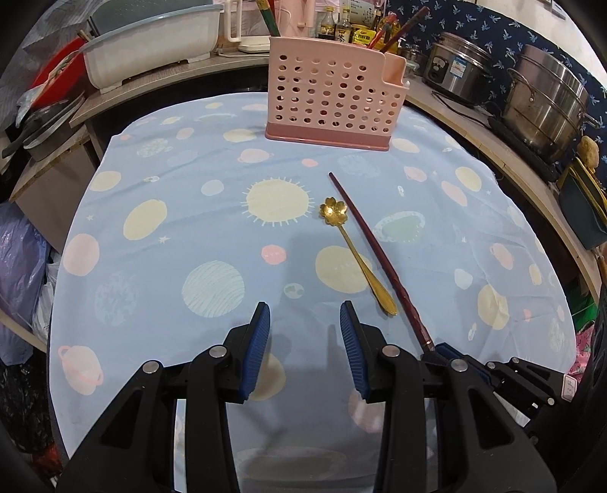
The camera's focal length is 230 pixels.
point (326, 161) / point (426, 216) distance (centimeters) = 13.7
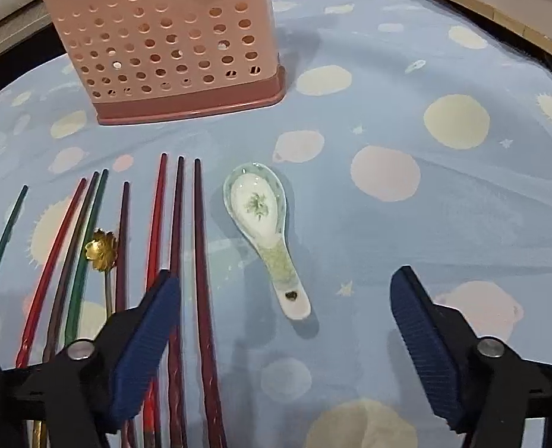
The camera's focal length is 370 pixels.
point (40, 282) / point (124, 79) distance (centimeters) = 18.2
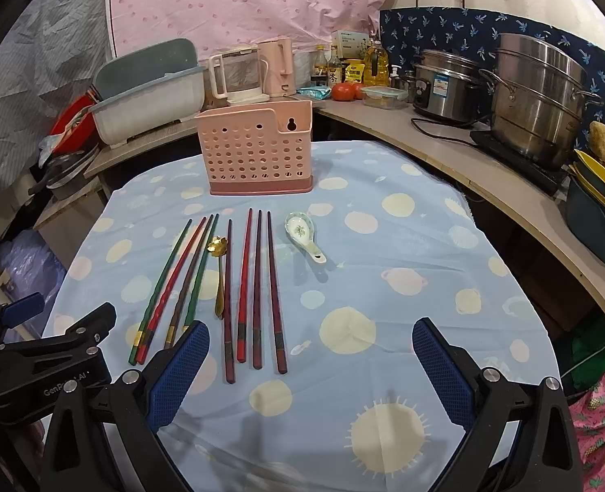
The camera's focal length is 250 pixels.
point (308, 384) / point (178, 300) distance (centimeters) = 16.9
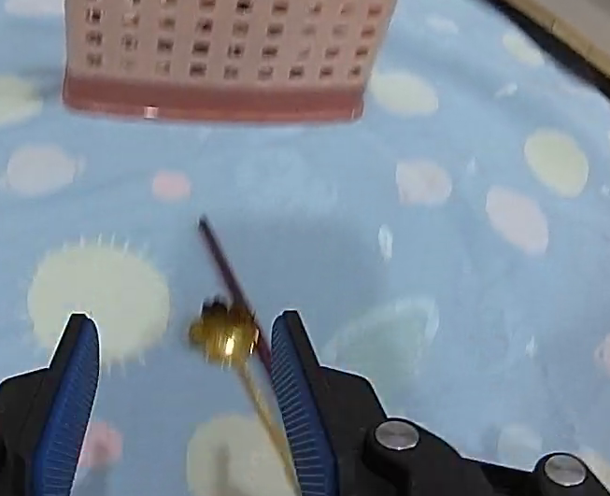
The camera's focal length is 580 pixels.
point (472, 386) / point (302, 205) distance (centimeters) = 12.6
